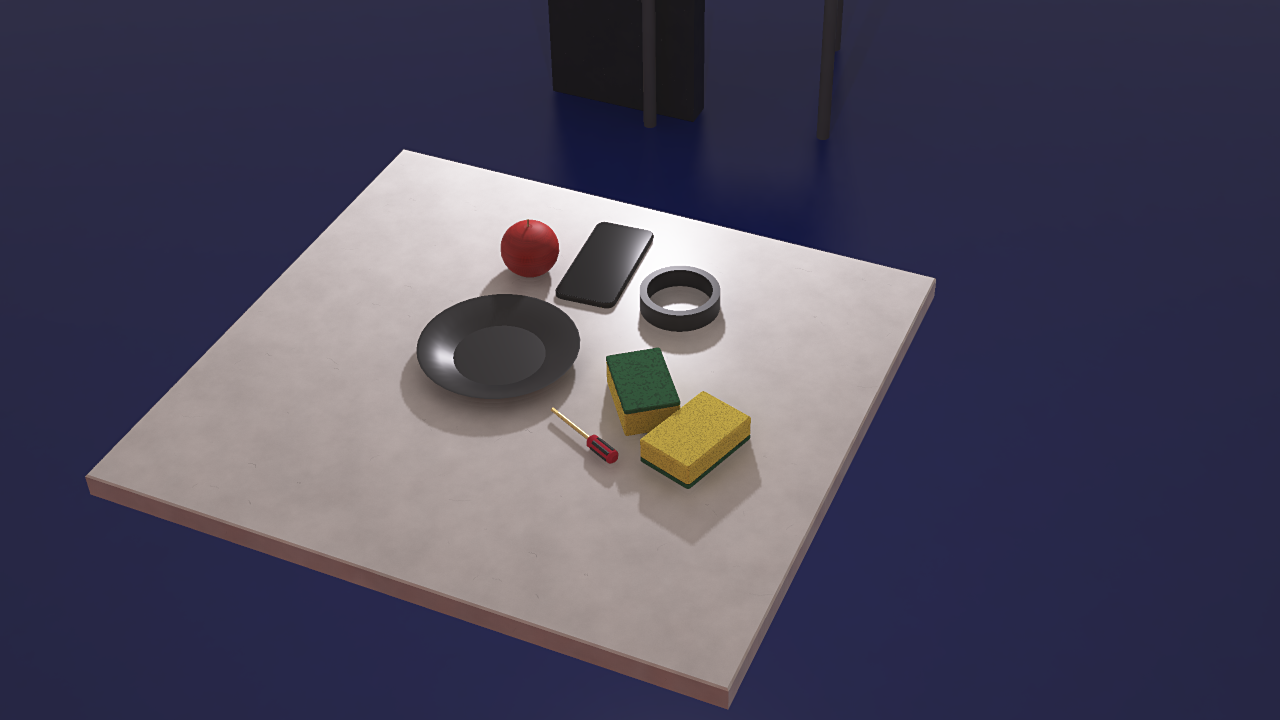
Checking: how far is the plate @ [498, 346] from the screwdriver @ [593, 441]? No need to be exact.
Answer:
0.2 m
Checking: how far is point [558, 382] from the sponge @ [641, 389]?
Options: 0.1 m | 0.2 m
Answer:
0.1 m
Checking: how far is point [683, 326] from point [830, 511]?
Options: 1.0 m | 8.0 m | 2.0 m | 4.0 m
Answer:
1.0 m
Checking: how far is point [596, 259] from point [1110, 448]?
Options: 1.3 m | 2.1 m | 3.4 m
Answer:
1.3 m
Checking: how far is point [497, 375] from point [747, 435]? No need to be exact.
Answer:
0.3 m
